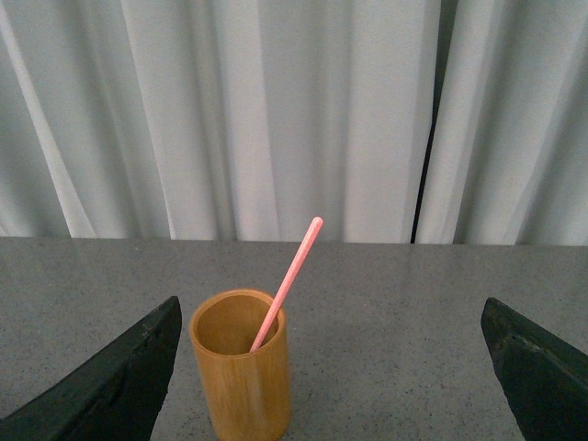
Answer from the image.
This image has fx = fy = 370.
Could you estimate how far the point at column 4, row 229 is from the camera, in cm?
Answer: 69.3 centimetres.
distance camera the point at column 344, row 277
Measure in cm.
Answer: It's roughly 57.4 centimetres from the lens.
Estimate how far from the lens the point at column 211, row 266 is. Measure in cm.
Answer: 60.2 centimetres, roughly.
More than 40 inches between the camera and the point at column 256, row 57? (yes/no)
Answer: No
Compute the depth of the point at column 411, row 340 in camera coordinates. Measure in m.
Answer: It's about 0.457 metres away.
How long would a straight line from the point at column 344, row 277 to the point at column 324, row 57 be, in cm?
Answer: The distance is about 32.9 centimetres.
